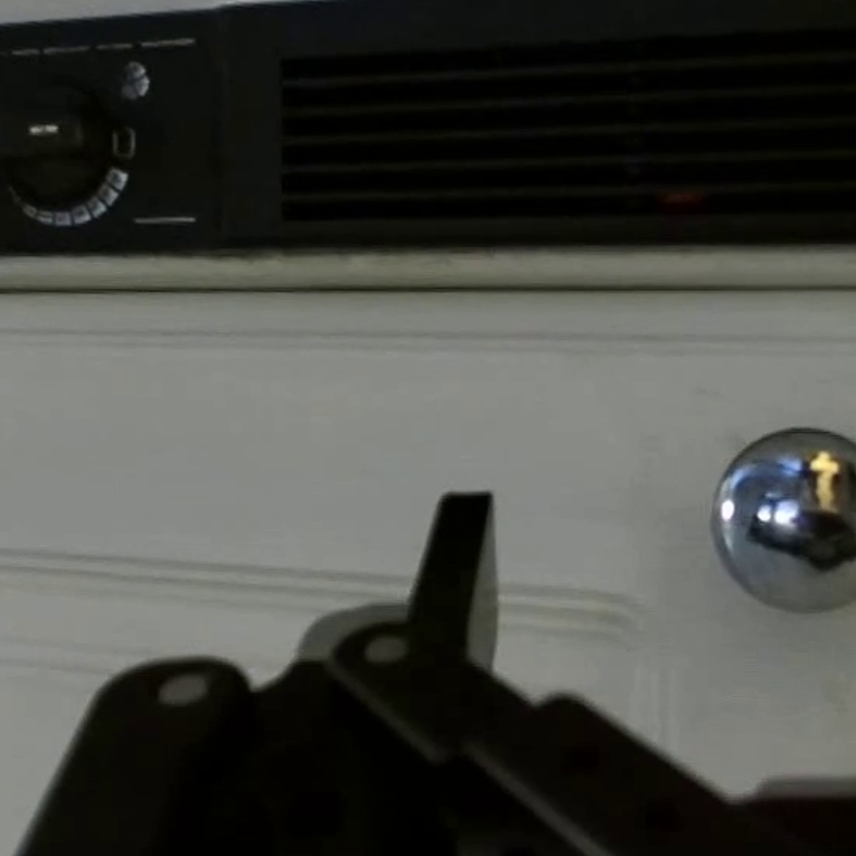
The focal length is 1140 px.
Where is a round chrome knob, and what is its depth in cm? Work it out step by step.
Position in the image: (802, 519)
Endpoints: (776, 434), (833, 607)
Span in the image = sqrt((833 - 776)**2 + (607 - 434)**2) = 182 px
Real span ~ 3.1 cm
Depth = focal length * real span / span in the image = 1140 * 3.1 / 182 = 19.4 cm
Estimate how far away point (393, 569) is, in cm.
23.4
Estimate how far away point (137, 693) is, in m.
0.105
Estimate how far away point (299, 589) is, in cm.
24.0
